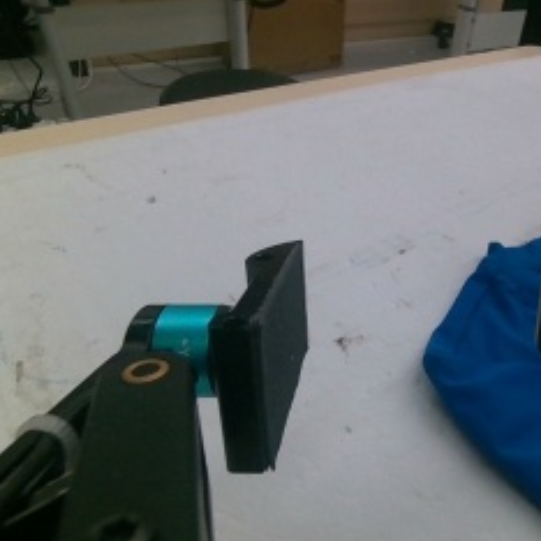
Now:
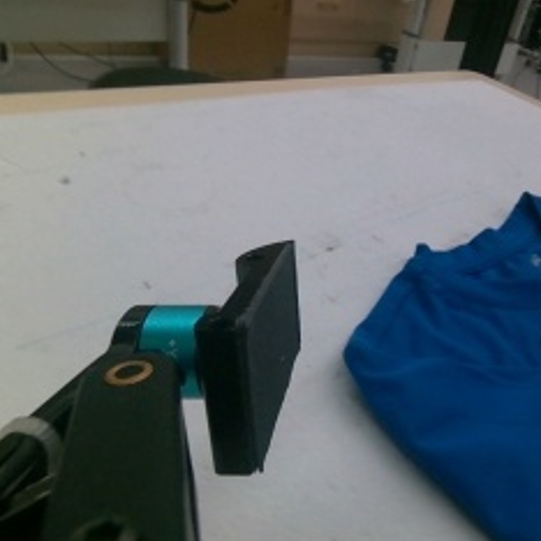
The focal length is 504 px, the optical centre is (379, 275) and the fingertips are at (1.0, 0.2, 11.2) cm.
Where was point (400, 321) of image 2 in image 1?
[477, 324]
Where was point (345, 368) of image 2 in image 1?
[424, 375]
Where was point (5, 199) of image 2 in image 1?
[103, 222]
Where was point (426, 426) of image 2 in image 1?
[510, 435]
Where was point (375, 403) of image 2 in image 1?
[457, 411]
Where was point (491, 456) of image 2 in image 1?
out of view
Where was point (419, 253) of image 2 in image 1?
[492, 251]
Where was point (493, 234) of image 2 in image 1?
out of view
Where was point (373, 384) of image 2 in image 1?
[453, 392]
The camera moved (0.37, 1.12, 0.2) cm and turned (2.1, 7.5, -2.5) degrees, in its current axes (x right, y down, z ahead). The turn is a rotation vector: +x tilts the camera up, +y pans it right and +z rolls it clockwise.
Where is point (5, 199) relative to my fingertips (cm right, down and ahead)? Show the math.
Match in image 1: (103, 222)
Lens distortion: small
With the camera's turn undone = (103, 222) rotated by (-2.1, -7.5, 2.5) degrees = (14, 222)
Parallax in y = 222 - 199 = 23 px
Pixels from centre = 222 - 275 = -53 px
Depth = (focal length * move down - pixels from centre * move ahead) / parallax = (504 * 1.12 - (-53) * 0.2) / 23 = (564.48 - (-10.6)) / 23 = 575.08 / 23 = 25.0 cm
Right of the camera ~ -18.8 cm
Down from the camera ~ -3.8 cm
Offset = (right, down, depth) - fingertips = (-18.8, -3.8, 25.0) - (1.0, 0.2, 11.2) = (-19.8, -4.0, 13.8) cm
Between the fingers? no
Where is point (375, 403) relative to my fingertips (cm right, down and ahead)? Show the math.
Match in image 1: (457, 411)
Lens distortion: small
With the camera's turn undone = (457, 411) rotated by (-2.1, -7.5, 2.5) degrees = (385, 431)
Parallax in y = 431 - 403 = 28 px
Pixels from centre = 431 - 275 = 156 px
Depth = (focal length * move down - pixels from centre * move ahead) / parallax = (504 * 1.12 - 156 * 0.2) / 28 = (564.48 - 31.2) / 28 = 533.28 / 28 = 19.0 cm
Right of the camera = (x - centre x) * depth / focal length = (375 - 379) * 19.0 / 504 = -0.2 cm
Down from the camera = (y - centre y) * depth / focal length = (403 - 275) * 19.0 / 504 = 4.8 cm
Offset = (right, down, depth) - fingertips = (-0.2, 4.8, 19.0) - (1.0, 0.2, 11.2) = (-1.2, 4.6, 7.8) cm
Between the fingers? no
